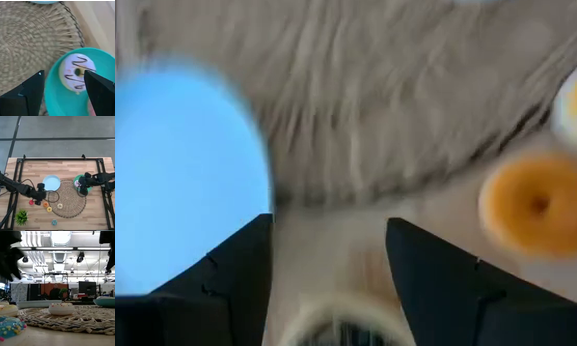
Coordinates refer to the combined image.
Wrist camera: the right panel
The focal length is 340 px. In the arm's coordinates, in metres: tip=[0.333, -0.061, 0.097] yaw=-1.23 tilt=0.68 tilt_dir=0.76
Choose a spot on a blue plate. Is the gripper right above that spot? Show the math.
Blue plate: at (161, 179)
Where the gripper would land: (370, 243)
Offset right in the picture ≈ -0.146 m
Offset up in the picture ≈ 0.047 m
Picture right, in the arm's axes = (cos(yaw), sin(yaw)) = (cos(-1.23), sin(-1.23)) = (0.334, -0.942)
Picture up, in the arm's axes = (-sin(yaw), cos(yaw)) = (0.942, 0.334)
Move = offset right · picture right + offset up · picture up = -0.146 · (0.334, -0.942) + 0.047 · (0.942, 0.334) = (-0.004, 0.153) m
Target = tip + move = (0.333, -0.061) + (-0.004, 0.153) = (0.329, 0.092) m
Length of the move = √((-0.004)² + 0.153²) = 0.153 m
Lined up (within 0.02 m)? 0.153 ≥ 0.02, so no
